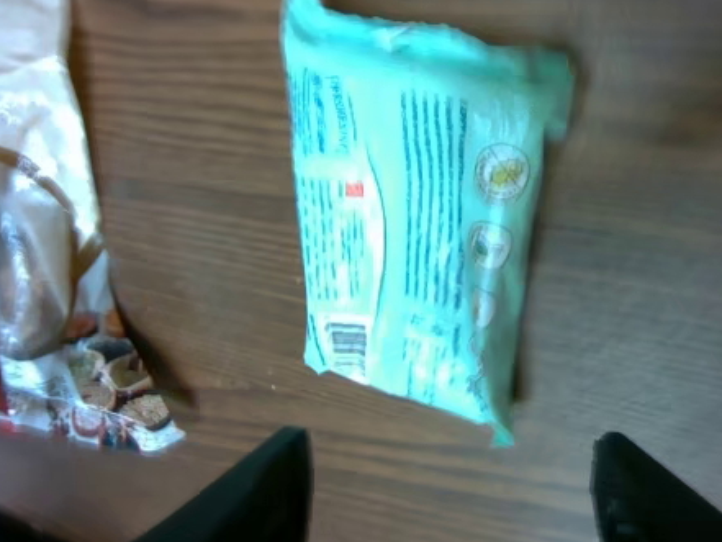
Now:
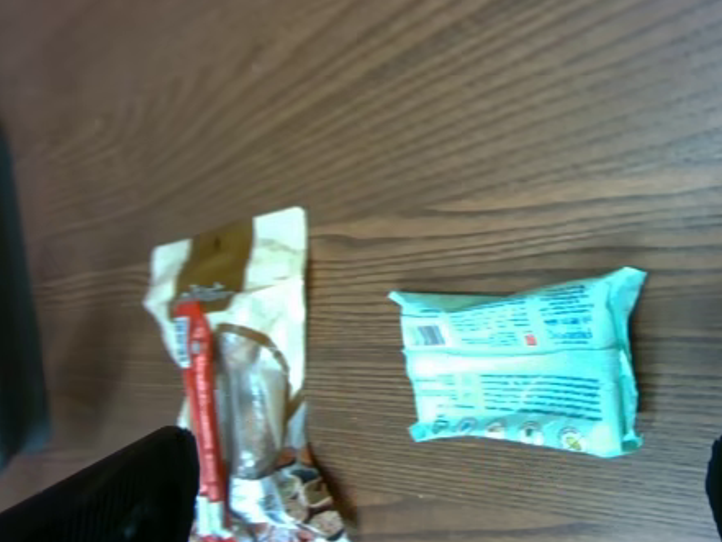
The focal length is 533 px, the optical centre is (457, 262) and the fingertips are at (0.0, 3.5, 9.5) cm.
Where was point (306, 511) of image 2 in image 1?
[115, 397]
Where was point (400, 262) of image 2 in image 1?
[229, 55]
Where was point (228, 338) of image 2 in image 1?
out of view
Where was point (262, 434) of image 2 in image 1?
[34, 298]
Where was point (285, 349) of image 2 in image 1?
[56, 176]
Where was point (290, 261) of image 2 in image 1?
[38, 27]
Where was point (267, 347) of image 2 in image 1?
[23, 172]
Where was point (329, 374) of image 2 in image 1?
[137, 218]
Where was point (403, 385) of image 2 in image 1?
[245, 250]
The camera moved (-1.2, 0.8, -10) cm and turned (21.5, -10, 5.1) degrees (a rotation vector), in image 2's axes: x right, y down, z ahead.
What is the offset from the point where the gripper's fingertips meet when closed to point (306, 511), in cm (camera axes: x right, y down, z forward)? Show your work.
In image 1: (115, 397)
Lens distortion: small
With the camera's turn undone = (115, 397) rotated by (-21.5, 10, -5.1) degrees = (208, 649)
Shift in y = 649 - 511 = 138 px
Pixels from centre = 649 - 262 = 387 px
Depth = (focal length * move down - pixels from centre * move ahead) / shift = (533 * 0.8 - 387 * (-10)) / 138 = (426.4 - (-3870)) / 138 = 4296.4 / 138 = 31.1 cm
Right of the camera = (x - centre x) * depth / focal length = (306 - 457) * 31.1 / 533 = -8.8 cm
Down from the camera = (y - centre y) * depth / focal length = (511 - 262) * 31.1 / 533 = 14.5 cm
Offset = (right, down, depth) - fingertips = (-8.8, 14.5, 31.1) - (0.0, 3.5, 9.5) = (-8.8, 11.0, 21.6) cm
Between the fingers? no
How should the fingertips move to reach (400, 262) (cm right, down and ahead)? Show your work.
In image 1: (229, 55)
Lens distortion: small
With the camera's turn undone = (229, 55) rotated by (-21.5, 10, -5.1) degrees = (336, 284)
Shift in x = 336 - 400 = -64 px
Pixels from centre = 336 - 457 = -121 px
Depth = (focal length * move right - pixels from centre * move ahead) / shift = (533 * (-1.2) - (-121) * (-10)) / (-64) = (-639.6 - 1210) / (-64) = -1849.6 / (-64) = 28.9 cm
Right of the camera = (x - centre x) * depth / focal length = (400 - 457) * 28.9 / 533 = -3.1 cm
Down from the camera = (y - centre y) * depth / focal length = (262 - 262) * 28.9 / 533 = 0.0 cm
Offset = (right, down, depth) - fingertips = (-3.1, 0.0, 28.9) - (0.0, 3.5, 9.5) = (-3.1, -3.5, 19.4) cm
Between the fingers? no
